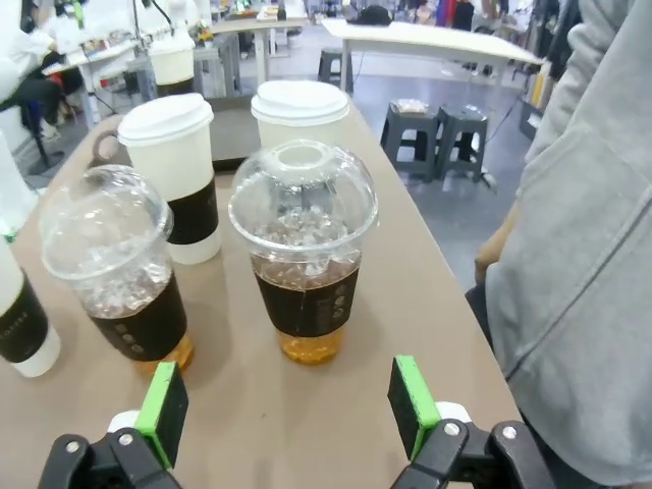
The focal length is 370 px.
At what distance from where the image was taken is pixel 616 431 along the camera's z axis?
8.70 inches

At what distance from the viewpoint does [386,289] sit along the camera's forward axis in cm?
36.4

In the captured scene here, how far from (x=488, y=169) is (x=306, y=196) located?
8.294 ft

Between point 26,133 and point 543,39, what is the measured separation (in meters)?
5.214

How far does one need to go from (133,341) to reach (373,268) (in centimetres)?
24.6

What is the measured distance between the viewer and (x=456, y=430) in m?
0.083

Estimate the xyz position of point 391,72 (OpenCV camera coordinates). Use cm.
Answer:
(77.7, -217.8, 401.4)

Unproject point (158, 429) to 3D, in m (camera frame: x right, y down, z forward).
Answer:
(-0.047, 0.049, 0.088)

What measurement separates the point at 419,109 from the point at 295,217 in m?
2.053

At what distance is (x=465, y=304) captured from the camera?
35.1 centimetres

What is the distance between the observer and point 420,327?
0.330m

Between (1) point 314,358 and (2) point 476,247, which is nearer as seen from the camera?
(1) point 314,358

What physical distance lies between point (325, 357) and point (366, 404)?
0.172 feet

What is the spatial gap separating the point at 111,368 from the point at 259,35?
2.067 meters

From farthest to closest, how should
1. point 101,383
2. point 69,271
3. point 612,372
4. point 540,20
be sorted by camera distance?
point 540,20 → point 101,383 → point 612,372 → point 69,271

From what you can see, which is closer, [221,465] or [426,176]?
[221,465]

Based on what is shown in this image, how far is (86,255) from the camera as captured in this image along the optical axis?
0.576ft

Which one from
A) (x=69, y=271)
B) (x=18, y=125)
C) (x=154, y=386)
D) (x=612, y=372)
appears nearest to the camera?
(x=154, y=386)

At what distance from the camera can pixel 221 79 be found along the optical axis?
84.05 inches

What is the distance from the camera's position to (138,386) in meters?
0.275

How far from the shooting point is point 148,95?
2071 mm

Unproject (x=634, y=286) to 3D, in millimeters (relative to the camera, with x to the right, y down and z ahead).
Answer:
(234, 24, 211)

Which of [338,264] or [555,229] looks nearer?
[338,264]
